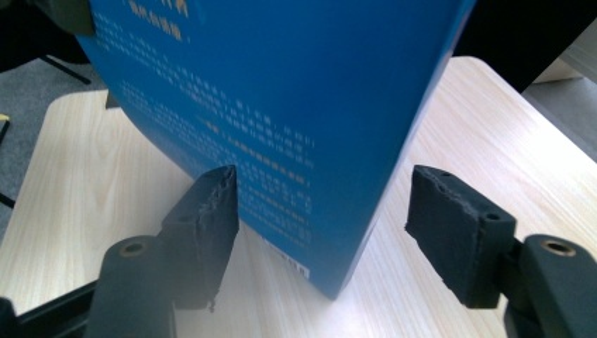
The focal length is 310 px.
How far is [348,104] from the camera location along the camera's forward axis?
0.084 metres

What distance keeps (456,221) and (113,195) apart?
11.65 inches

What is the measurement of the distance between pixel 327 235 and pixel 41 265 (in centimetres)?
23.8

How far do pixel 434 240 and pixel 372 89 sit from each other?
48mm

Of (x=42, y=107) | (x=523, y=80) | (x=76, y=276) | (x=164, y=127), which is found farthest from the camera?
(x=42, y=107)

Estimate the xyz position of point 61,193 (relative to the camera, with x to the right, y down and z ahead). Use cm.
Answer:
(-21.9, 2.3, 28.1)

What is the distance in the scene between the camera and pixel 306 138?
10.6cm

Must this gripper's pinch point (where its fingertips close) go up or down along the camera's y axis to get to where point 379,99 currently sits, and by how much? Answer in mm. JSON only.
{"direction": "up", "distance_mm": 24}

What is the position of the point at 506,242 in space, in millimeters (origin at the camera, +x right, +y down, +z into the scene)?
(48, 17, 70)

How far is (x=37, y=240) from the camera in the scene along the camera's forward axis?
252mm

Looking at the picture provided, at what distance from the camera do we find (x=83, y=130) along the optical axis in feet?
1.081

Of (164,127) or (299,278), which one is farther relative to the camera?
(299,278)

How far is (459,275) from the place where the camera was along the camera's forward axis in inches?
3.07

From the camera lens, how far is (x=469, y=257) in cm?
7.4

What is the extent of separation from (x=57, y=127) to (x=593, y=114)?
1.979 m

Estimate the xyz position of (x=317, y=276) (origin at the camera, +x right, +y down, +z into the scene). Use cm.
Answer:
(1.3, 7.5, 21.2)

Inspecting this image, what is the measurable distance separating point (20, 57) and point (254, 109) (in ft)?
4.952

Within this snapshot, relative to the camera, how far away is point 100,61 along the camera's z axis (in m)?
0.166

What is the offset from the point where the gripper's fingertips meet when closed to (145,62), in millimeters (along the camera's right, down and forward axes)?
(-77, -54, 24)

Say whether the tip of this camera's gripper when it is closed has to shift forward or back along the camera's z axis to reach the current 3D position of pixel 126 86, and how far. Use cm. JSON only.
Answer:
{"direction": "forward", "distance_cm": 5.9}

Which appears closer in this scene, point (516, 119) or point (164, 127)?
point (164, 127)

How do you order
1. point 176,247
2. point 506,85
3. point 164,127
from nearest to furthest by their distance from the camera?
point 176,247, point 164,127, point 506,85

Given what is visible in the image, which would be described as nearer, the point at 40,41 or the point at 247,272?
the point at 247,272

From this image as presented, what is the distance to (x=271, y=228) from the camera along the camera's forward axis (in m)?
0.194

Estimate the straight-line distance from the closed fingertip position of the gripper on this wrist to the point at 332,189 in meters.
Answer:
0.008

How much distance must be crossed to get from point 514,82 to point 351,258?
3.967 ft

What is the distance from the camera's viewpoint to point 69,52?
1187mm
